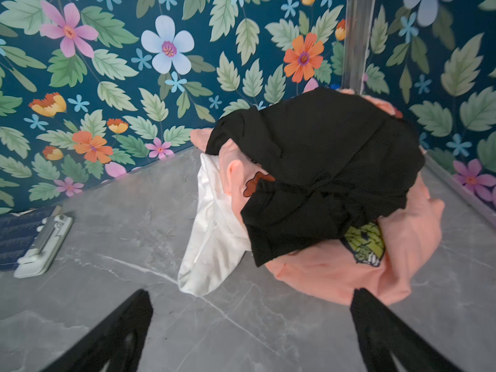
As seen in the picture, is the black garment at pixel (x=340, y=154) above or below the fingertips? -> The black garment at pixel (x=340, y=154) appears above the fingertips in the picture.
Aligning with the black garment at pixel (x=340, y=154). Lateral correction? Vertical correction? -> The offset is 0.11 m right and 0.00 m up.
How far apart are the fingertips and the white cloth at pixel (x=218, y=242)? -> That's about 0.20 m.
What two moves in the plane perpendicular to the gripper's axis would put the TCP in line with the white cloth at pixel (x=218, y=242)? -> The sideways and vertical offset from the gripper's axis to the white cloth at pixel (x=218, y=242) is 0.04 m left and 0.12 m down.
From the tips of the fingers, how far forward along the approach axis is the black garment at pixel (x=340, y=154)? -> The black garment at pixel (x=340, y=154): 0.17 m.
